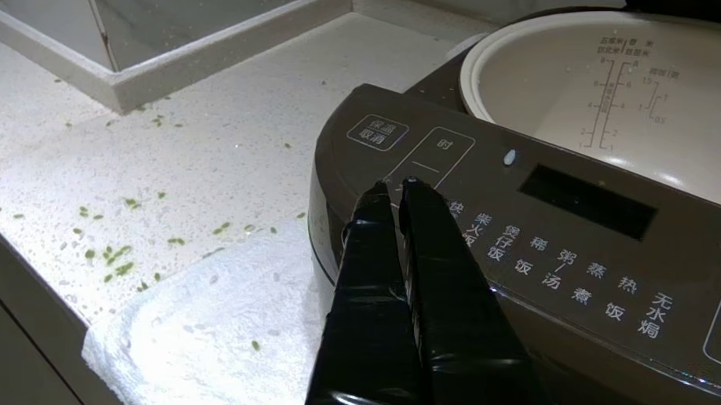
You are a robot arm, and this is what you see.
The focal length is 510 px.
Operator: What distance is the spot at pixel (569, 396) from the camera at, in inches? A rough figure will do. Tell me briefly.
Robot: I'd estimate 6 in.
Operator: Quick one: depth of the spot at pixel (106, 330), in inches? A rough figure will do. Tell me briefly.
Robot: Maybe 14 in.
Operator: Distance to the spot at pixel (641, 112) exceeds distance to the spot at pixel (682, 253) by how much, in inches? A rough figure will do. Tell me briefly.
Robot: It's 10 in farther away.
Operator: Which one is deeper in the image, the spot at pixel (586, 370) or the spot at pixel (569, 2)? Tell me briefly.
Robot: Looks like the spot at pixel (569, 2).
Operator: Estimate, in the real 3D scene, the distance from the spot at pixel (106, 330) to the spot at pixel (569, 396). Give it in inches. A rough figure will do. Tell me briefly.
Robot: Roughly 13 in in a straight line.
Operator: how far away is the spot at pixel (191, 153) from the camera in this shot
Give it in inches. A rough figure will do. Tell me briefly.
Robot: I'd estimate 21 in.
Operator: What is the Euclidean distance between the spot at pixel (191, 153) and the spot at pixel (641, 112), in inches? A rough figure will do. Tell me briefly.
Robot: About 17 in apart.
